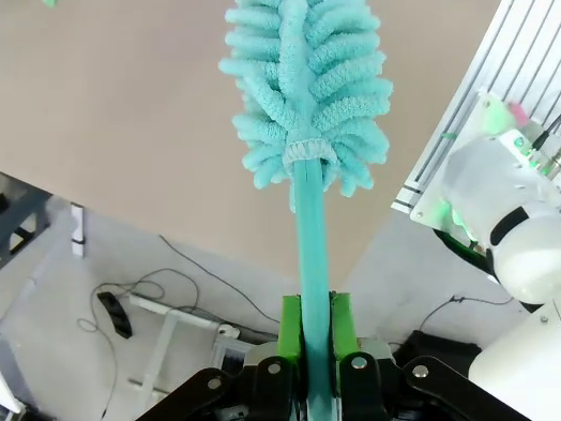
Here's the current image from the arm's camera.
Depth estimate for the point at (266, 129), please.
Approximately 13.5 centimeters.
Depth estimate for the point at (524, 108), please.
Approximately 50.0 centimeters.
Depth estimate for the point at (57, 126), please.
Approximately 43.8 centimeters.
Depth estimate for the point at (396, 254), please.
Approximately 159.3 centimeters.
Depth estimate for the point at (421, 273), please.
Approximately 164.0 centimeters.
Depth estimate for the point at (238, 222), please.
Approximately 49.5 centimeters.
